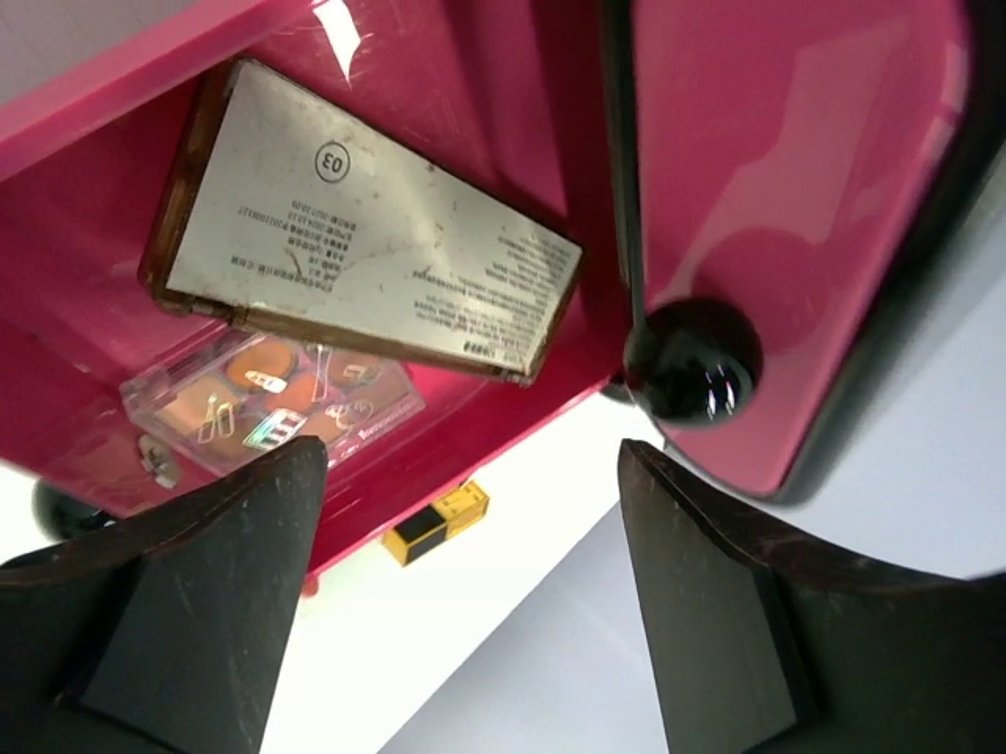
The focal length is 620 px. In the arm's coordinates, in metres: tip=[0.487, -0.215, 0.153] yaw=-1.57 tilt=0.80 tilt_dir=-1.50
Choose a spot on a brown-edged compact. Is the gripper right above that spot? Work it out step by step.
Brown-edged compact: pixel (362, 228)
Spot straight below the gripper: (358, 361)
Gap right in the image ≈ 0.012 m
Gap up in the image ≈ 0.036 m
Image right, in the arm's axes = (cos(yaw), sin(yaw)) = (cos(-1.57), sin(-1.57)) = (0.001, -1.000)
Image up, in the arm's axes = (-sin(yaw), cos(yaw)) = (1.000, 0.001)
Move = gap right × image right + gap up × image up = 0.012 × (0.001, -1.000) + 0.036 × (1.000, 0.001) = (0.036, -0.012) m
New position = tip + move = (0.487, -0.215) + (0.036, -0.012) = (0.523, -0.227) m
Length of the move = √(0.036² + (-0.012)²) = 0.038 m
Lined up (within 0.02 m)? 0.038 ≥ 0.02, so no
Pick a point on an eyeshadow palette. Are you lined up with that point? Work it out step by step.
Eyeshadow palette: pixel (260, 401)
Spot straight below the gripper: (358, 361)
Gap right in the image ≈ -0.023 m
Gap up in the image ≈ -0.014 m
Image right, in the arm's axes = (cos(yaw), sin(yaw)) = (cos(-1.57), sin(-1.57)) = (0.001, -1.000)
Image up, in the arm's axes = (-sin(yaw), cos(yaw)) = (1.000, 0.001)
Move = gap right × image right + gap up × image up = -0.023 × (0.001, -1.000) + (-0.014) × (1.000, 0.001) = (-0.014, 0.023) m
New position = tip + move = (0.487, -0.215) + (-0.014, 0.023) = (0.473, -0.192) m
Length of the move = √((-0.014)² + 0.023²) = 0.027 m
Lined up (within 0.02 m)? 0.027 ≥ 0.02, so no
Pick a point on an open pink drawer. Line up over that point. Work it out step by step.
Open pink drawer: pixel (786, 189)
Spot straight below the gripper: (358, 361)
Gap right in the image ≈ 0.043 m
Gap up in the image ≈ 0.068 m
Image right, in the arm's axes = (cos(yaw), sin(yaw)) = (cos(-1.57), sin(-1.57)) = (0.001, -1.000)
Image up, in the arm's axes = (-sin(yaw), cos(yaw)) = (1.000, 0.001)
Move = gap right × image right + gap up × image up = 0.043 × (0.001, -1.000) + 0.068 × (1.000, 0.001) = (0.068, -0.043) m
New position = tip + move = (0.487, -0.215) + (0.068, -0.043) = (0.555, -0.258) m
Length of the move = √(0.068² + (-0.043)²) = 0.080 m
Lined up before moving (within 0.02 m)? 0.080 ≥ 0.02, so no
